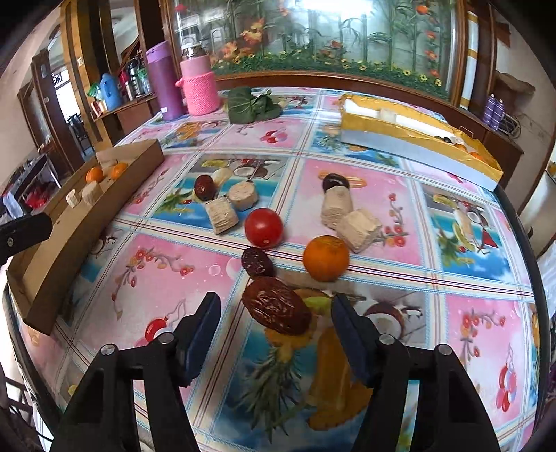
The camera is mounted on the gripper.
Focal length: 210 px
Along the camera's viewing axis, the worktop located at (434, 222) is 17.3 cm out.
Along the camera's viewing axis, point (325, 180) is 19.4 cm out.
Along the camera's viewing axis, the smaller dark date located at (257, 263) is 14.3 cm out.
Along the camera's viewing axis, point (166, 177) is 25.2 cm out.
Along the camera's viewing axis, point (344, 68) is 87.0 cm out.
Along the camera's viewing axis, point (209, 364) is 11.3 cm out.
